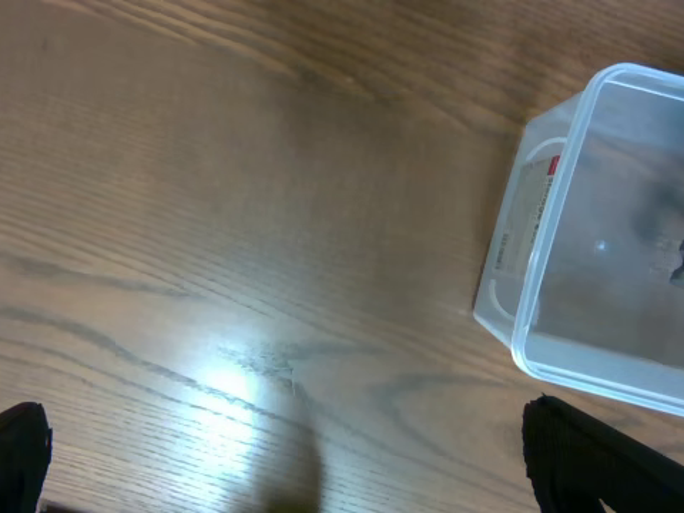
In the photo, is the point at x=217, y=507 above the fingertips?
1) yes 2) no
2

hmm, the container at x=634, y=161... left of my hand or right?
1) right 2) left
1

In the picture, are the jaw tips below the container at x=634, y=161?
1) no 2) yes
2

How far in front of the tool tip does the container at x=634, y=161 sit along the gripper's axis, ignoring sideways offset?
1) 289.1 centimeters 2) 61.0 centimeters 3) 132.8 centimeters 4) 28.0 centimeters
4

